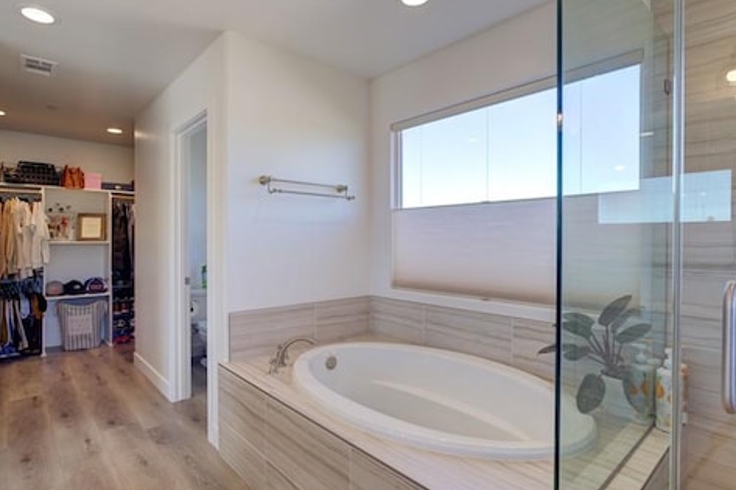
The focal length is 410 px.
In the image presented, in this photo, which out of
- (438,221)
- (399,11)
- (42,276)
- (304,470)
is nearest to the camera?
(304,470)

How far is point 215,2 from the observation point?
2010 millimetres

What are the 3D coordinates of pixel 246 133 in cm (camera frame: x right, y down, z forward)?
(-72, -66, 235)

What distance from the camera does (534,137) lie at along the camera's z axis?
2.22 m

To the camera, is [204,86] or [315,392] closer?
[315,392]

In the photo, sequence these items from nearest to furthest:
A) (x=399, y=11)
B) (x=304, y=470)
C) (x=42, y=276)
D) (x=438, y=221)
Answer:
(x=304, y=470), (x=399, y=11), (x=438, y=221), (x=42, y=276)

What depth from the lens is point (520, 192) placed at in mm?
2280

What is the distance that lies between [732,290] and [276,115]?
7.39 ft

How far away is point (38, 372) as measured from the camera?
349 cm

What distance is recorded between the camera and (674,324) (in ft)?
4.86

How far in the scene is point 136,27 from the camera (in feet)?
7.31

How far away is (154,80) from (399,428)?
2.95 m

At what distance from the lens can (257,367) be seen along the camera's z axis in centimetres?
222

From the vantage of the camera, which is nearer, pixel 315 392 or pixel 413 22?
pixel 315 392

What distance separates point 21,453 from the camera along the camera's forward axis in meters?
2.18

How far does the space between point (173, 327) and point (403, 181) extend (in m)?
2.01

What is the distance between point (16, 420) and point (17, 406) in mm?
270

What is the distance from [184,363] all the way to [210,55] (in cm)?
217

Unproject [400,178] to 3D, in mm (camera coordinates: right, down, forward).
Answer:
(224, -481, 2940)

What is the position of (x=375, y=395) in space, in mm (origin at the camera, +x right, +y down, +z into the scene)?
(39, 926, 2488)

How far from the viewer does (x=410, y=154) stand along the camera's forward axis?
9.51 feet

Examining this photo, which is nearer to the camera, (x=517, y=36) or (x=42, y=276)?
(x=517, y=36)

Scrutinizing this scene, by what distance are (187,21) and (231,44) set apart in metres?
0.25
